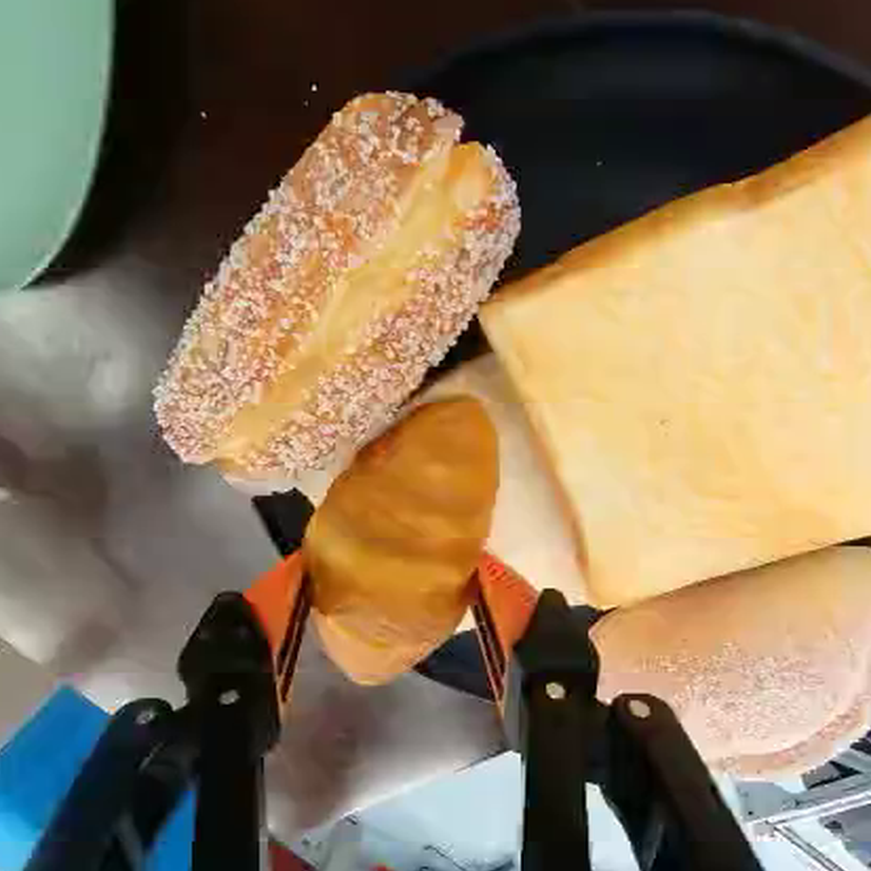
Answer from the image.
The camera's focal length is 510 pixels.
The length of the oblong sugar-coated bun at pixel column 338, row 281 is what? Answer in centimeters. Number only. 11.4
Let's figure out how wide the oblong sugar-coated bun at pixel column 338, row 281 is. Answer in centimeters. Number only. 5.8
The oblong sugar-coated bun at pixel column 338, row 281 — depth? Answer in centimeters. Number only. 12.1
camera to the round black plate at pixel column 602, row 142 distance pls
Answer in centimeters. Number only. 14.0
